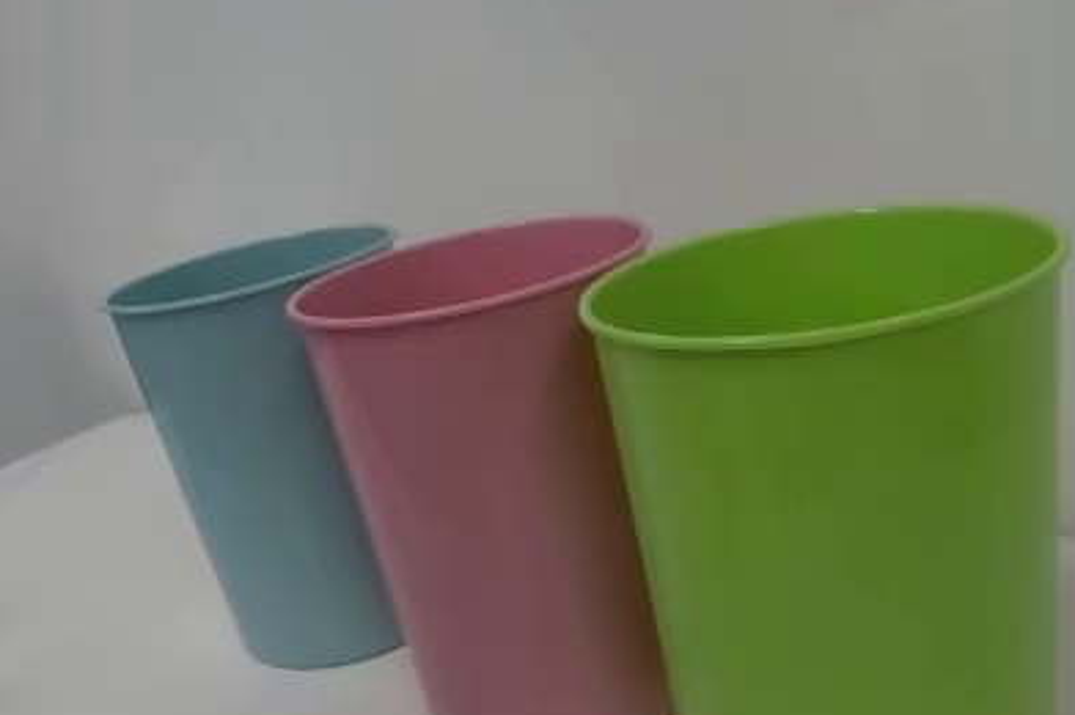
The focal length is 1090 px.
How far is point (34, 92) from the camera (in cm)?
103.9
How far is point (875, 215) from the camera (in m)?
0.432
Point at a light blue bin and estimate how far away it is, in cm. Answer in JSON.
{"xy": [240, 411], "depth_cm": 54.9}
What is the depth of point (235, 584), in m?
0.616
